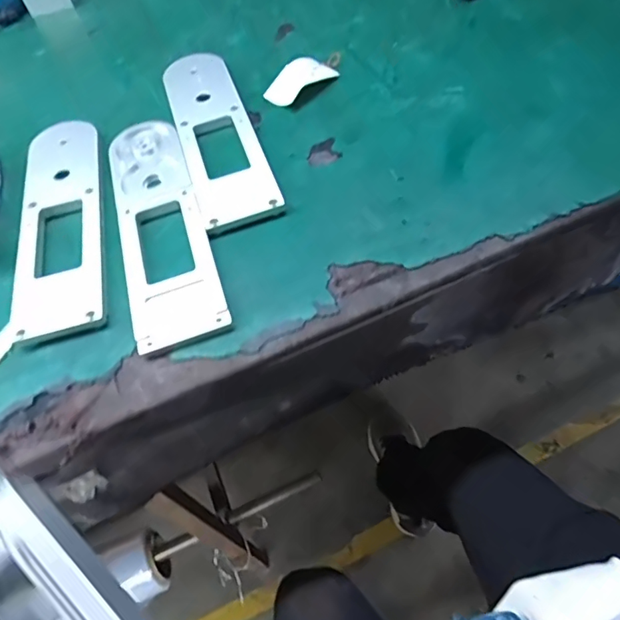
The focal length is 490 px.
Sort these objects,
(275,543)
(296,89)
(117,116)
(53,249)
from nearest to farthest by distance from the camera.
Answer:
1. (53,249)
2. (296,89)
3. (117,116)
4. (275,543)

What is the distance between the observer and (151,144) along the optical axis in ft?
1.77

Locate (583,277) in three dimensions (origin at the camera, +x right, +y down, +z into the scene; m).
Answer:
(0.291, -0.034, 0.525)

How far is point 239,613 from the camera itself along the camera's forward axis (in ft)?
3.06

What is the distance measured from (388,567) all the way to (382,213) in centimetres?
72.8

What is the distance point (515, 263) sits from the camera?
1.416ft

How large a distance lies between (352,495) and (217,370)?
0.76 m

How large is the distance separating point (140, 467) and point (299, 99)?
0.42m

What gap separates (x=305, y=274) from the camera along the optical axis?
447mm

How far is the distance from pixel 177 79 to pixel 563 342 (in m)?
0.94

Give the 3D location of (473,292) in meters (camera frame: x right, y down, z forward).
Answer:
(0.151, -0.016, 0.455)

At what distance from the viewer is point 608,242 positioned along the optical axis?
19.00 inches

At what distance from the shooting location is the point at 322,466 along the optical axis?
105.5 cm

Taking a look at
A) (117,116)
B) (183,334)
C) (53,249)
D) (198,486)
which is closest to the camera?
(183,334)

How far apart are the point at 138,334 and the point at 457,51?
49.6cm

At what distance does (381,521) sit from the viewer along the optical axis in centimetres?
100.5

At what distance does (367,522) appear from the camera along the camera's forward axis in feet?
3.46

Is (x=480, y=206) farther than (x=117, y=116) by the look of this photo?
No

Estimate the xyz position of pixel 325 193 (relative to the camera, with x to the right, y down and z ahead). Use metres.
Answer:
(0.015, -0.114, 0.485)

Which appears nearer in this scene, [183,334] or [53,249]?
[183,334]

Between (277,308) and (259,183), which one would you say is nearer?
(277,308)

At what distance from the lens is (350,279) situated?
428mm
